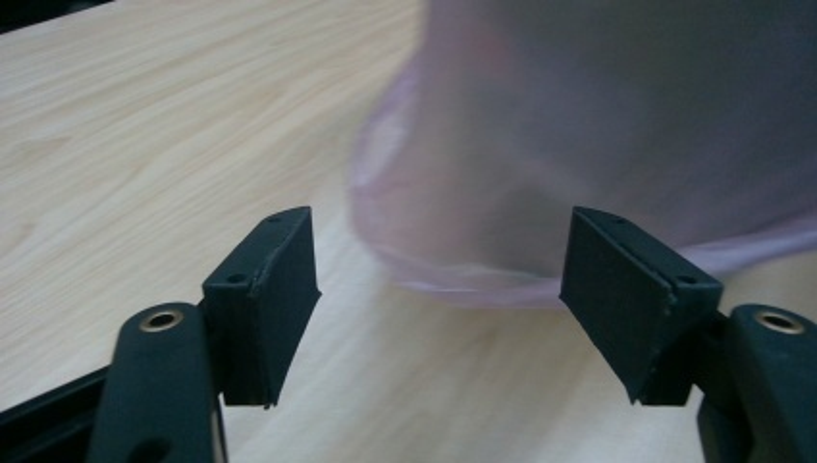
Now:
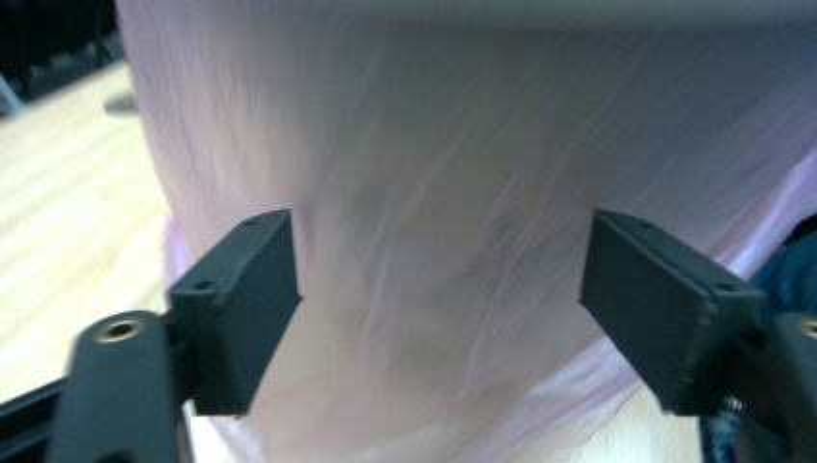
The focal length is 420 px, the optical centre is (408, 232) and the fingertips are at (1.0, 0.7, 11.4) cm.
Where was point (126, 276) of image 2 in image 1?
[287, 107]
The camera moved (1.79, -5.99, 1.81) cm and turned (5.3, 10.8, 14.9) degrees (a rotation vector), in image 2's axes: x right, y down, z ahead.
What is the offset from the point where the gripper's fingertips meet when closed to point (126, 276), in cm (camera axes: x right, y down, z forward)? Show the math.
Same point in image 1: (287, 107)
Lens distortion: small
With the camera's turn undone = (287, 107) rotated by (-5.3, -10.8, -14.9) degrees = (174, 187)
Parallax in y = 187 − 276 = -89 px
Pixels from centre = 187 − 232 = -45 px
Depth = (focal length × move down − pixels from centre × move ahead) / parallax = (420 × (-5.99) − (-45) × 1.81) / (-89) = (-2515.8 − (-81.45)) / (-89) = -2434.35 / (-89) = 27.4 cm
Right of the camera ≈ -18.6 cm
Down from the camera ≈ 3.0 cm
Offset = (right, down, depth) − fingertips = (-18.6, 3.0, 27.4) − (1.0, 0.7, 11.4) = (-19.6, 2.3, 16.0) cm
Between the fingers? no
